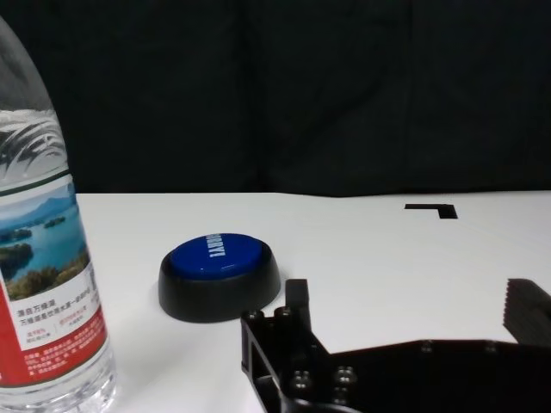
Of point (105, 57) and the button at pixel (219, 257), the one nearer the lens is the button at pixel (219, 257).
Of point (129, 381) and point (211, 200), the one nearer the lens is point (129, 381).
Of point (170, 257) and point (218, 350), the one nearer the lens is point (218, 350).
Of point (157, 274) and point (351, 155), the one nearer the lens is point (157, 274).
